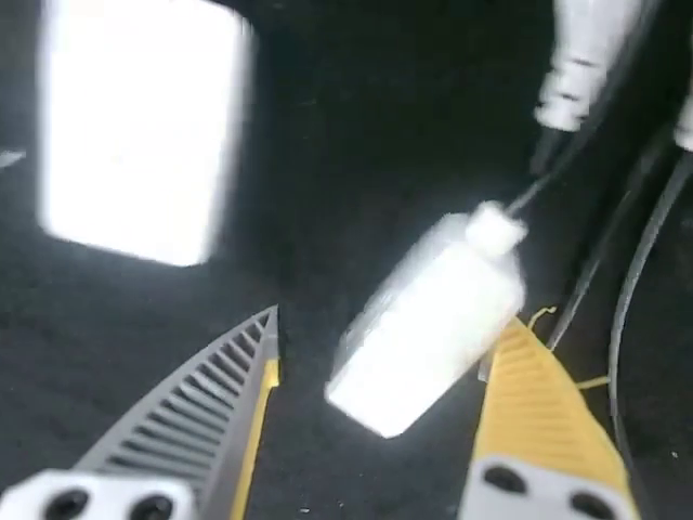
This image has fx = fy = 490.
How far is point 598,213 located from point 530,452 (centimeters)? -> That's roughly 6.7 cm.
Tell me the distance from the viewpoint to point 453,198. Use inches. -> I'd estimate 4.8 in.
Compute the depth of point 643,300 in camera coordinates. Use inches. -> 5.2 in or so.
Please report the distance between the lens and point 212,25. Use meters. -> Point 212,25 sits about 0.088 m away.
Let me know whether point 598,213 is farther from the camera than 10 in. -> No
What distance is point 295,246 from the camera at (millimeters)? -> Point 295,246 sits about 127 mm away.
